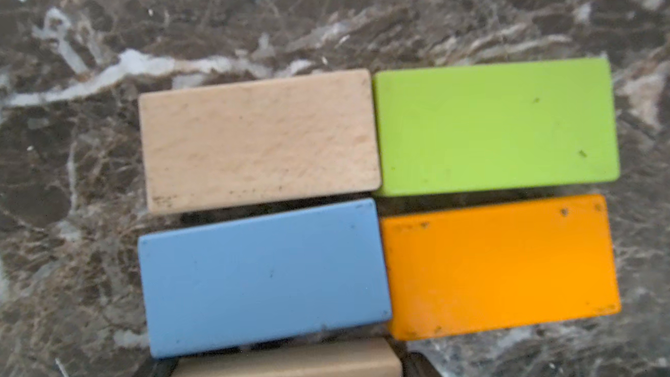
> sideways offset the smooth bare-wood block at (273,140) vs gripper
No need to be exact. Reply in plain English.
Close to 3 millimetres to the left.
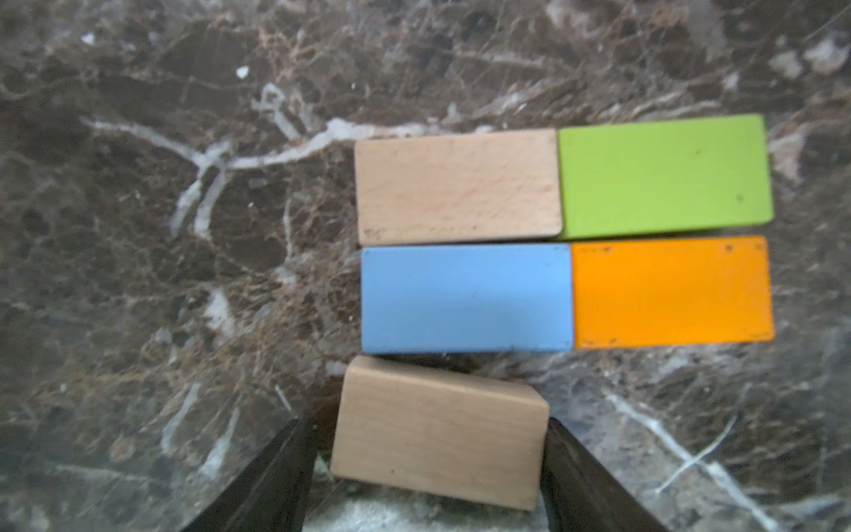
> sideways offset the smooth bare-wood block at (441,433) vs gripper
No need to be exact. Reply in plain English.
Close to 5 millimetres to the right.
